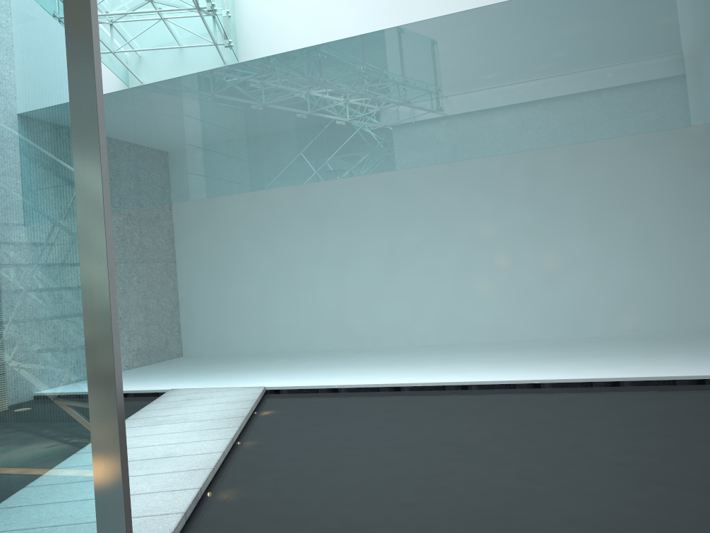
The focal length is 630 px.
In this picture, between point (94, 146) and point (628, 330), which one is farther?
point (628, 330)

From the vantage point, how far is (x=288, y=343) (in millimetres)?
7515

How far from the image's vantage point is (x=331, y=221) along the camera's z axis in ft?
24.0

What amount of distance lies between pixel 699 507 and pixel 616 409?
147 centimetres

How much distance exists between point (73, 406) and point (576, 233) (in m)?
5.56

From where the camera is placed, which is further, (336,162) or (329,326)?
(329,326)

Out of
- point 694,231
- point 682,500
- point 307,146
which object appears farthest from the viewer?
point 694,231

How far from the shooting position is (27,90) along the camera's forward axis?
1831 millimetres

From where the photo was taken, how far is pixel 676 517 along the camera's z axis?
2.05m

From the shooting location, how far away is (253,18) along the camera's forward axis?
5038mm

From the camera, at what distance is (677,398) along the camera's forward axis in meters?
3.66

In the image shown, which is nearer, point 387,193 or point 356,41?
point 356,41

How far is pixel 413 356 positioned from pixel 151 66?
3.56 m

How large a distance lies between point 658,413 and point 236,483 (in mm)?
2216

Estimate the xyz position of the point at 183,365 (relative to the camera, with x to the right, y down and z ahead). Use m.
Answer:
(-1.93, 1.11, 7.05)

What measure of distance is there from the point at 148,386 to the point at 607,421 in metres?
3.94

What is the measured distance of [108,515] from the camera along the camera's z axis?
1731mm

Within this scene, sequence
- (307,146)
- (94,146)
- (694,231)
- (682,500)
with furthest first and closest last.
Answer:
(694,231) → (307,146) → (682,500) → (94,146)

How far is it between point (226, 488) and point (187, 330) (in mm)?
5490

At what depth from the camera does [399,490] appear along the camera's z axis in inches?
99.6

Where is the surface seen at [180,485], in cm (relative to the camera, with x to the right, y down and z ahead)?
(-73, 91, 265)

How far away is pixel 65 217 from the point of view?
1784 millimetres

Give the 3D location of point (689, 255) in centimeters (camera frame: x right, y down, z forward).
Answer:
(321, -10, 602)
